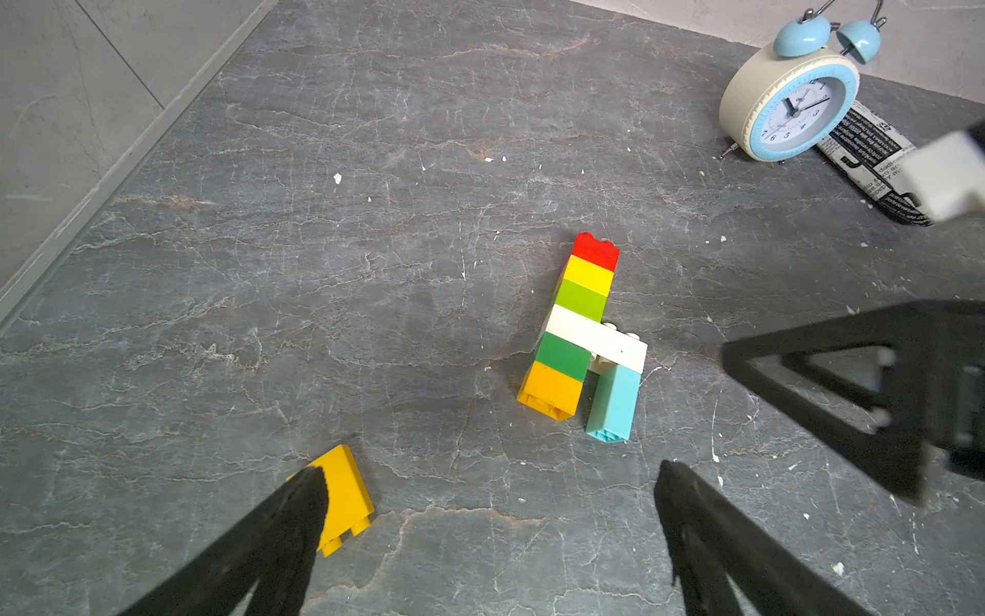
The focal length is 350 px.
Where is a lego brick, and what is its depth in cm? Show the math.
Position in the image: (549, 390)
Endpoints: (523, 380), (577, 404)
Size in pixels = sqrt((577 - 523)^2 + (404 - 380)^2) = 59 px
Physical size ≈ 3.3 cm
Depth = focal length * physical size / size in pixels = 350 * 3.3 / 59 = 19.6 cm
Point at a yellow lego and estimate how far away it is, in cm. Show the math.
Position in the image: (583, 272)
Endpoints: (566, 266), (611, 285)
Size in pixels = sqrt((611 - 566)^2 + (285 - 266)^2) = 49 px
Physical size ≈ 3.2 cm
Depth = focal length * physical size / size in pixels = 350 * 3.2 / 49 = 22.9 cm
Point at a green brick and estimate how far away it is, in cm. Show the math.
Position in the image: (559, 353)
Endpoints: (539, 345), (588, 367)
Size in pixels = sqrt((588 - 539)^2 + (367 - 345)^2) = 54 px
Physical size ≈ 3.2 cm
Depth = focal length * physical size / size in pixels = 350 * 3.2 / 54 = 20.7 cm
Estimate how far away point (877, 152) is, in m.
0.32
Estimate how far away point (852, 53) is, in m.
0.27
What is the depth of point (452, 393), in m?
0.23
